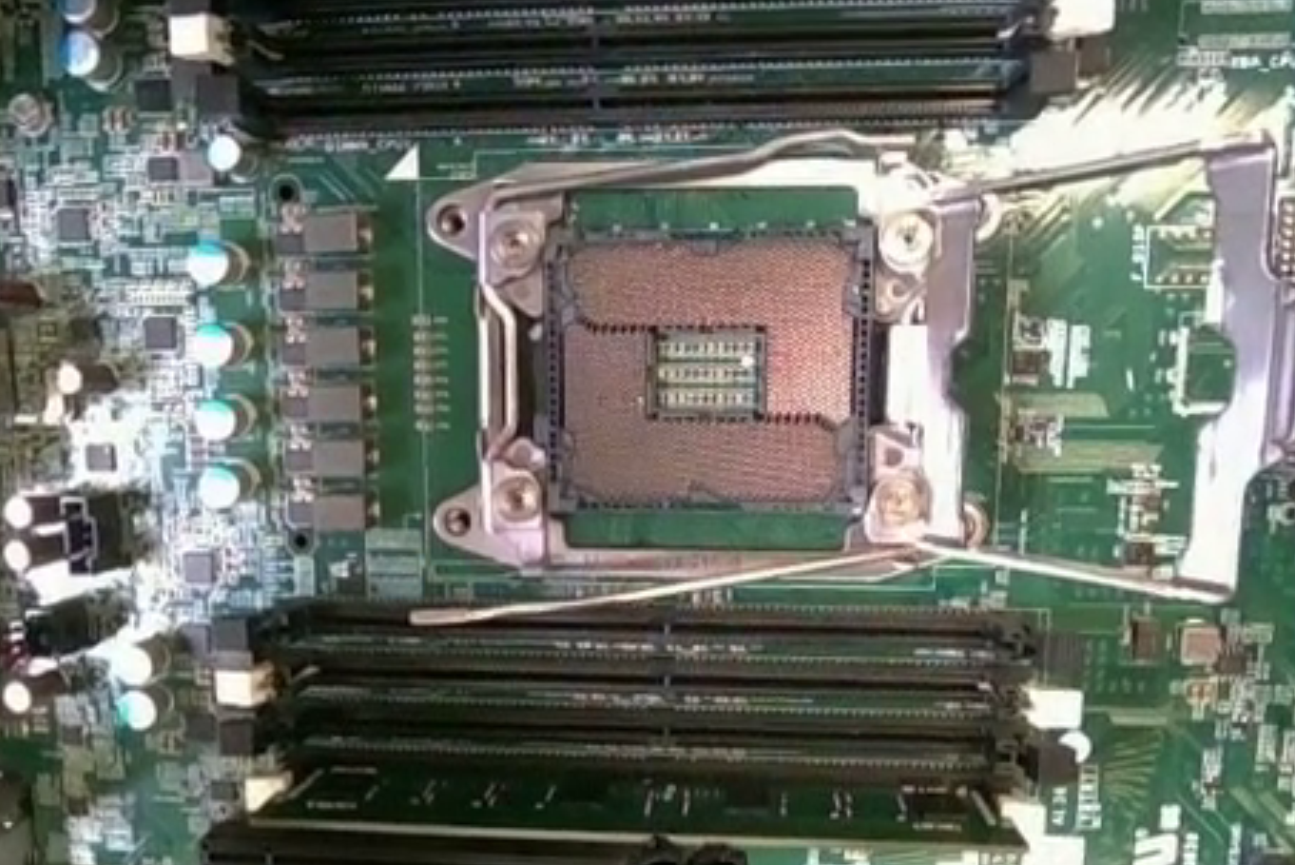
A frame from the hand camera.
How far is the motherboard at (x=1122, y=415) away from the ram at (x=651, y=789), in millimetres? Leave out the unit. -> 110
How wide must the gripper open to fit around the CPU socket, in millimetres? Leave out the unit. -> 59
